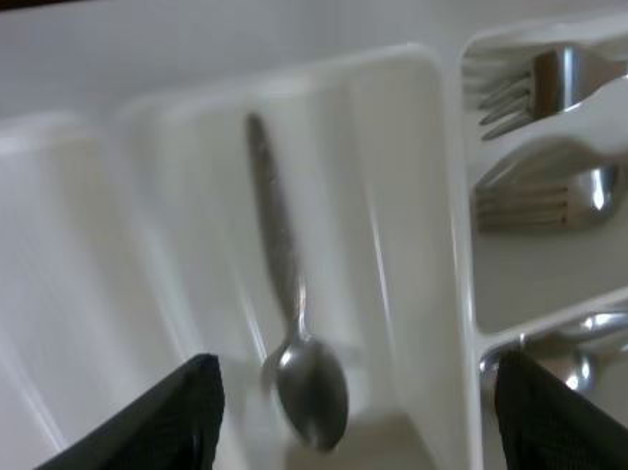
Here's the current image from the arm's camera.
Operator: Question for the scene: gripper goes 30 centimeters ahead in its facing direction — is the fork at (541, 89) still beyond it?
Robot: No.
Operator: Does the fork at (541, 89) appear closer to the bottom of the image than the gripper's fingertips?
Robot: No.
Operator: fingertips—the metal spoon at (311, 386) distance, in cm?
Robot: 11.5
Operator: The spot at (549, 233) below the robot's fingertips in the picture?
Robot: No.
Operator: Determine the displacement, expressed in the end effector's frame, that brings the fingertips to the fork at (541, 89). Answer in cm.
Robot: 7.0 to the right, 3.6 up and 11.4 forward
